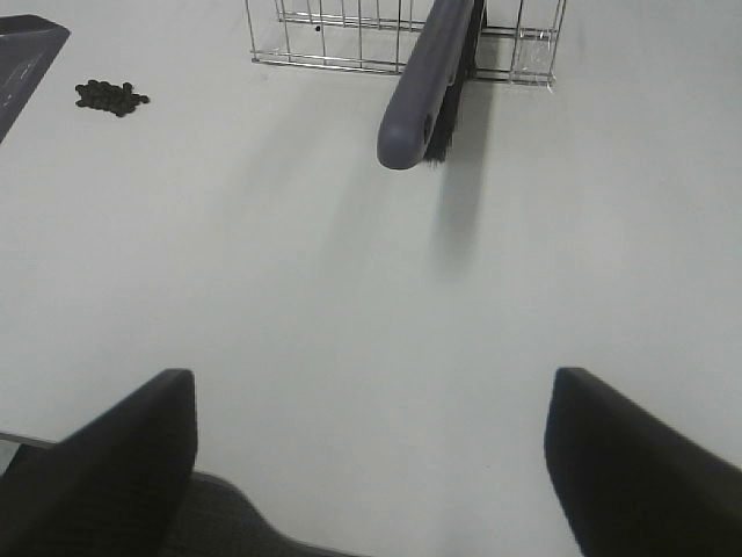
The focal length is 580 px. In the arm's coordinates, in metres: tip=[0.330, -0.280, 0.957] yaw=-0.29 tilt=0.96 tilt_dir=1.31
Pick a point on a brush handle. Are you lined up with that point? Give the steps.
Brush handle: pixel (413, 109)
Going straight down, the gripper lands: below the picture
Gap right in the picture ≈ 0.024 m
Gap up in the picture ≈ 0.212 m
Picture right, in the arm's axes = (cos(yaw), sin(yaw)) = (cos(-0.29), sin(-0.29)) = (0.958, -0.286)
Picture up, in the arm's axes = (-sin(yaw), cos(yaw)) = (0.286, 0.958)
Move = gap right · picture right + gap up · picture up = 0.024 · (0.958, -0.286) + 0.212 · (0.286, 0.958) = (0.084, 0.196) m
Goal = tip + move = (0.330, -0.280) + (0.084, 0.196) = (0.414, -0.084) m
Length of the move = √(0.084² + 0.196²) = 0.213 m
Lined up (within 0.02 m)? 0.213 ≥ 0.02, so no
